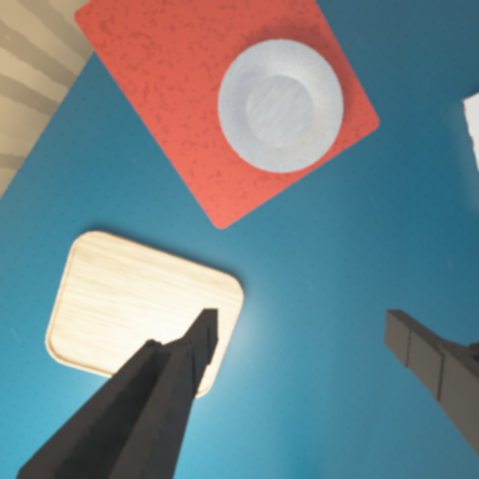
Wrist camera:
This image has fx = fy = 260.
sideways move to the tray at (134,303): 219 millimeters left
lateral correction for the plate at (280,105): 3 millimeters left
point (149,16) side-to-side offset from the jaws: 174 millimeters left
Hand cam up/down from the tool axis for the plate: up
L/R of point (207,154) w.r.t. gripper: left
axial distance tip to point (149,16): 222 millimeters
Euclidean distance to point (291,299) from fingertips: 245 millimeters
